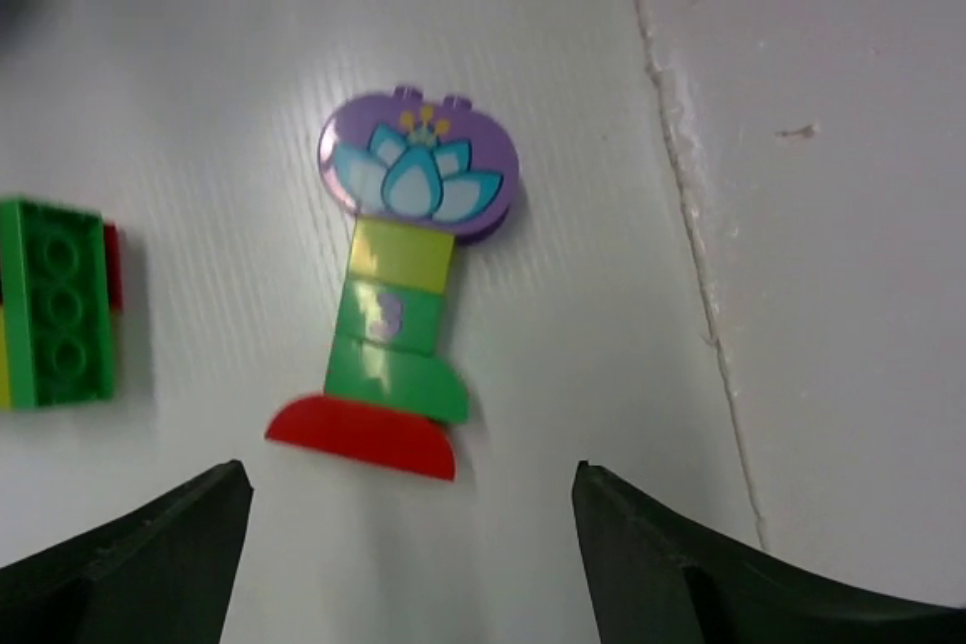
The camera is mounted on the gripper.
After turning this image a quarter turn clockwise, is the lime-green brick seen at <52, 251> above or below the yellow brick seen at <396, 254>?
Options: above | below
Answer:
above
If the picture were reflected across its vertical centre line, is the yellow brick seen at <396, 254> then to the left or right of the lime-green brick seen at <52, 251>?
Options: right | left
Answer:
left
